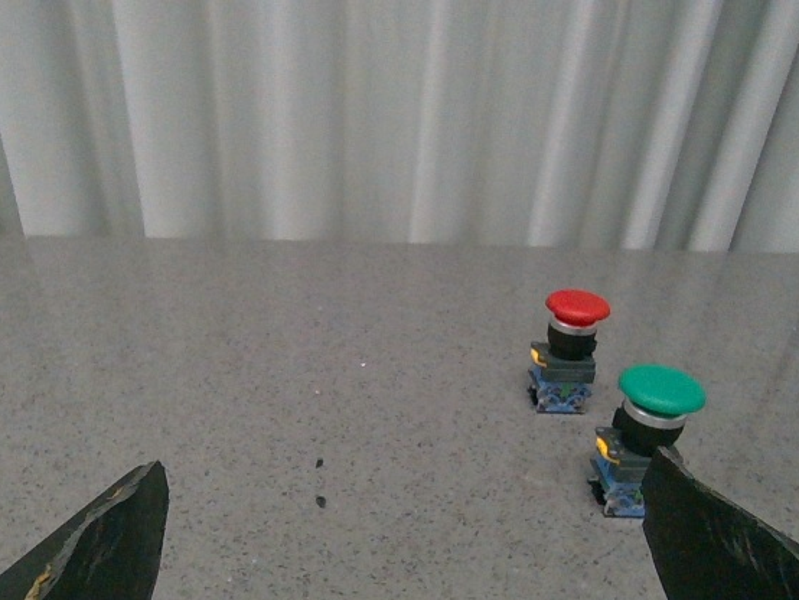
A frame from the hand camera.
(1) does the tool need to go right to center on the green-capped button at (662,390)
Solution: Yes
(2) Can you see if the red-capped button at (579,309) is left of the fingertips?
Solution: No
(3) Approach-axis distance from fingertips to the green-capped button at (662,390), please.
Solution: To be level with the green-capped button at (662,390), the gripper must still advance 14.9 cm.
